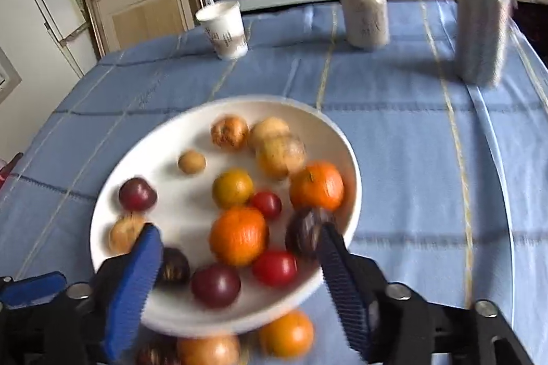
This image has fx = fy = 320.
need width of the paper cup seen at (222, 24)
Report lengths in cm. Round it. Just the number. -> 6
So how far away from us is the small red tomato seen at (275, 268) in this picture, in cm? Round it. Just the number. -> 21
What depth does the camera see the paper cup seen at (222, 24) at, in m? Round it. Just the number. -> 0.47
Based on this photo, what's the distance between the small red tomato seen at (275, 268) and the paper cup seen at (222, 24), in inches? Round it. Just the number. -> 15
